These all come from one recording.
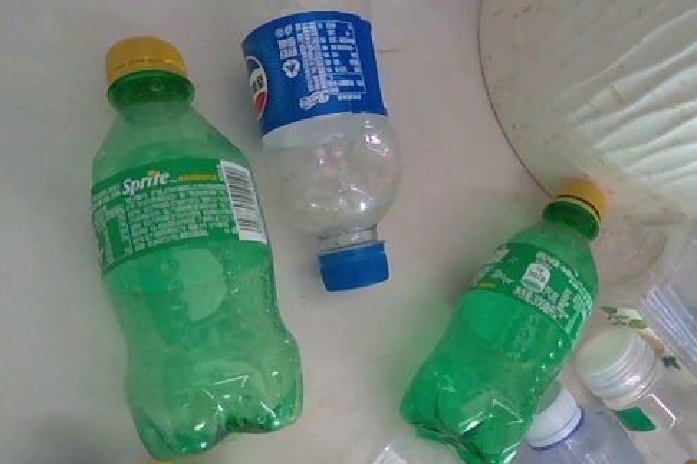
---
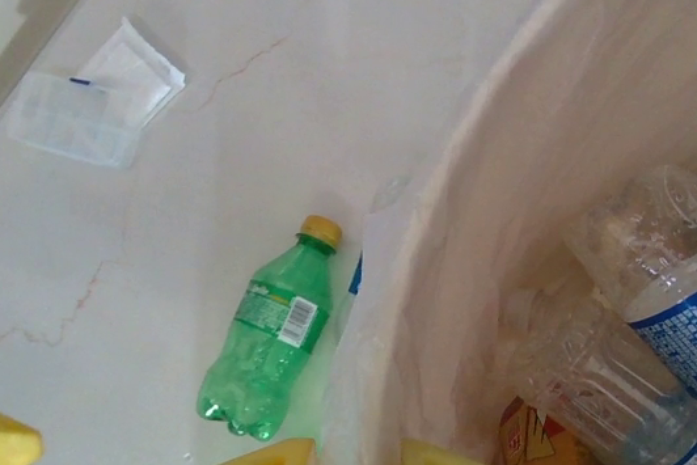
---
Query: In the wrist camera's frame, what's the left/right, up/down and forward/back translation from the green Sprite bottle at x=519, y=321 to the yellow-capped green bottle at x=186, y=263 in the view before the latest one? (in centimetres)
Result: Left: 12.3 centimetres / up: 2.4 centimetres / back: 6.4 centimetres.
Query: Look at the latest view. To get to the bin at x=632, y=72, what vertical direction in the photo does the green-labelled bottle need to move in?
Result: Up.
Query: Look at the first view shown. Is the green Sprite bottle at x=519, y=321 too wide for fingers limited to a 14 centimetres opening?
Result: No.
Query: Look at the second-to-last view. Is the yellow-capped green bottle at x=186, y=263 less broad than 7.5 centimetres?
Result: Yes.
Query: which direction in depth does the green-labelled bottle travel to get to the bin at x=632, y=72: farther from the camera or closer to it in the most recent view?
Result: Closer.
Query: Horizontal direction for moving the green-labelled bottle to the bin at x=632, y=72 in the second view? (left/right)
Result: Right.
